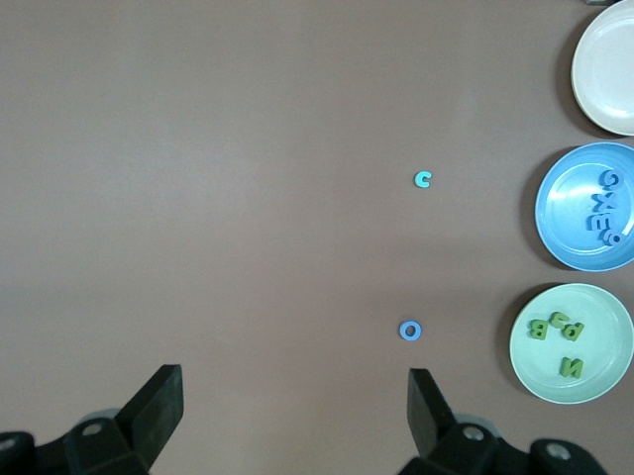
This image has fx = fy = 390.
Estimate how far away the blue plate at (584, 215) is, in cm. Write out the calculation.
Actual size ≈ 19.3 cm
Edges: (584, 145), (584, 270)
Apparent size = 270 − 145 = 125 px
Distance = focal length × actual size ÷ apparent size = 390 × 19.3 ÷ 125 = 60.2 cm
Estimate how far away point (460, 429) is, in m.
0.11
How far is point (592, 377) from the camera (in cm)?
62.4
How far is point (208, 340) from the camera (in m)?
0.62
